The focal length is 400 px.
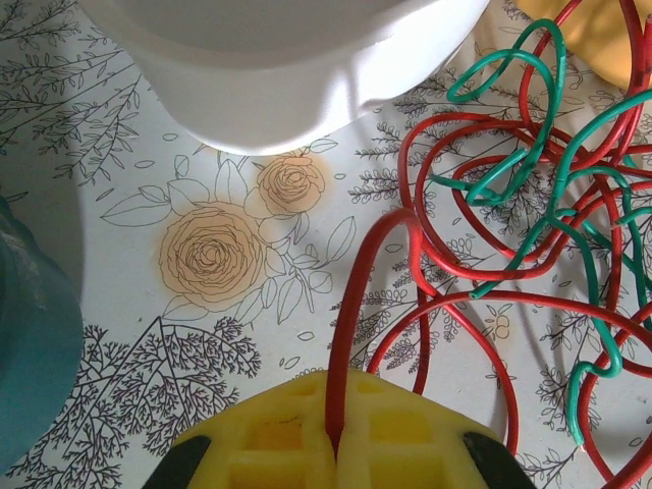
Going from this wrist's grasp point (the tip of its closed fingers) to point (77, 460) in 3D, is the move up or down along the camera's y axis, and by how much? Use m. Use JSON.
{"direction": "down", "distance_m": 0.033}

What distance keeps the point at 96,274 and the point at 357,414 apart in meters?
0.116

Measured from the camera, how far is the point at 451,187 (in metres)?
0.163

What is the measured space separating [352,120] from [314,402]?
0.404 ft

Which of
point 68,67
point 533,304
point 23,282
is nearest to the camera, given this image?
point 23,282

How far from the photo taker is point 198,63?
9.8 cm

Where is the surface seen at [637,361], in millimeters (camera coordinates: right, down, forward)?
(116, 44, 148)

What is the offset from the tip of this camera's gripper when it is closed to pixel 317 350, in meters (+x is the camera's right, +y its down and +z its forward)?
(-0.006, 0.003, 0.046)

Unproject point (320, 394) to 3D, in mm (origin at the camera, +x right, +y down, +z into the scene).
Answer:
(-2, 29, 77)

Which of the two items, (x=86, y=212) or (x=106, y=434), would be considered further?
(x=86, y=212)

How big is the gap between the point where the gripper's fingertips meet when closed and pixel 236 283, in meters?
0.066

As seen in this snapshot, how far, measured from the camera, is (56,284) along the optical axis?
119 millimetres

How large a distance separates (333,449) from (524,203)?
14.2 centimetres

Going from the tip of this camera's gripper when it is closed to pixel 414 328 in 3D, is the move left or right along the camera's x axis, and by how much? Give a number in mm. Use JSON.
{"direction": "right", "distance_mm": 29}

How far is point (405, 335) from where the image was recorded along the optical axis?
144 millimetres

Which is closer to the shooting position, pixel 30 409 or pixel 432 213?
pixel 30 409

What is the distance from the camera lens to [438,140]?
173 millimetres

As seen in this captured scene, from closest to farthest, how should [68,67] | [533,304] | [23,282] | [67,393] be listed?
[23,282] → [67,393] → [533,304] → [68,67]

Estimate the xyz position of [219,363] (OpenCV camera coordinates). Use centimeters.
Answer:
(-3.8, 4.0, 13.6)

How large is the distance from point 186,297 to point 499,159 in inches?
5.48

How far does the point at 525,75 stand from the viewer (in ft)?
0.582

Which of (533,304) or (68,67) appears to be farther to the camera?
(68,67)

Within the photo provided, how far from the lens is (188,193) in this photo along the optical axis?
0.510ft

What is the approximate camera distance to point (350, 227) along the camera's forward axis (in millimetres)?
156

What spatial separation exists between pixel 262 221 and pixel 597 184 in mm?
140

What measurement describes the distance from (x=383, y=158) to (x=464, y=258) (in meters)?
0.053

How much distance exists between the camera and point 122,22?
98 millimetres
